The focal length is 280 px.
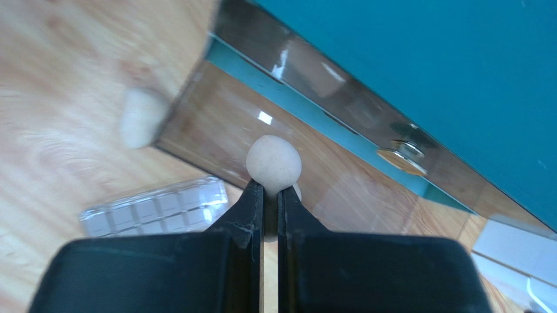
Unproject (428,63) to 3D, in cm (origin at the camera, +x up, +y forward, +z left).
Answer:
(5.5, 16.7, -9.2)

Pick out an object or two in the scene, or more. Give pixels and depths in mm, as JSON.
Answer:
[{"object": "sponge", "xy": [273, 161], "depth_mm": 124}, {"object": "open drawer", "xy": [216, 130], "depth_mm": 288}]

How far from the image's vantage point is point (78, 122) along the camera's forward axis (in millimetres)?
250

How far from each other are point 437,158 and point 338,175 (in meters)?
0.143

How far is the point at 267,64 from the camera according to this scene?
204 millimetres

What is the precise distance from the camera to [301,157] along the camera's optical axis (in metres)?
0.321

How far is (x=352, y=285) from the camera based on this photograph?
0.030 meters

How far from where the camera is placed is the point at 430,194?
0.369 m

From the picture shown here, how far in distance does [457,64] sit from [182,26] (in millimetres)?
234

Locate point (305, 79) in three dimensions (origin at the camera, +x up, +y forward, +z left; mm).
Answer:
(53, 195, -21)

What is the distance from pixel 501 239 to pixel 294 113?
35.9 centimetres

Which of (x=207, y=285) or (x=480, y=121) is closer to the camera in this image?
(x=207, y=285)

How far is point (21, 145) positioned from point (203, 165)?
0.504 feet

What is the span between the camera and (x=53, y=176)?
0.248 m

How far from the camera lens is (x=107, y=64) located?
252mm

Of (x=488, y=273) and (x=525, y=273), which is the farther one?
(x=488, y=273)

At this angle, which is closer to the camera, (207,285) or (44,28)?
(207,285)

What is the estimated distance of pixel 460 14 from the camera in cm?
17.1
